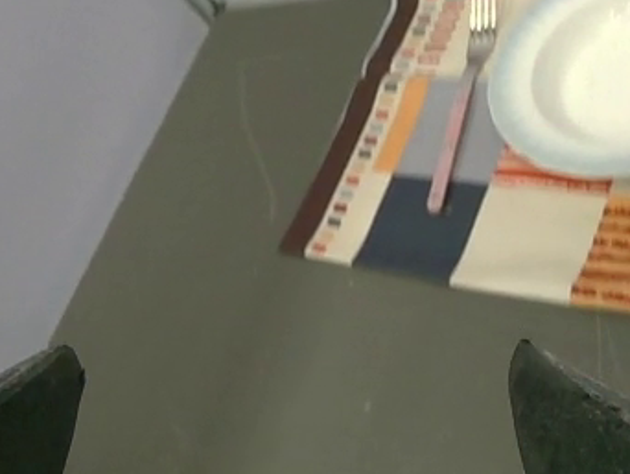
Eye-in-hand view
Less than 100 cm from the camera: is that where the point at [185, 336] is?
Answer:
yes
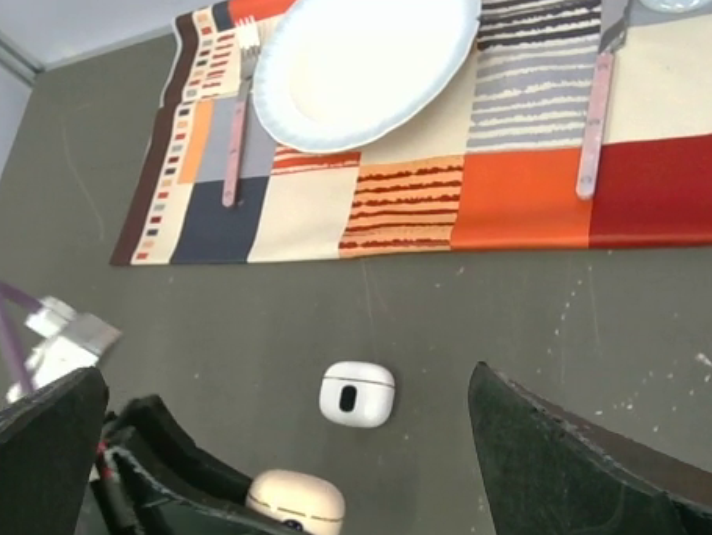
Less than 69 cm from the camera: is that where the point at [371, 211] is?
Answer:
yes
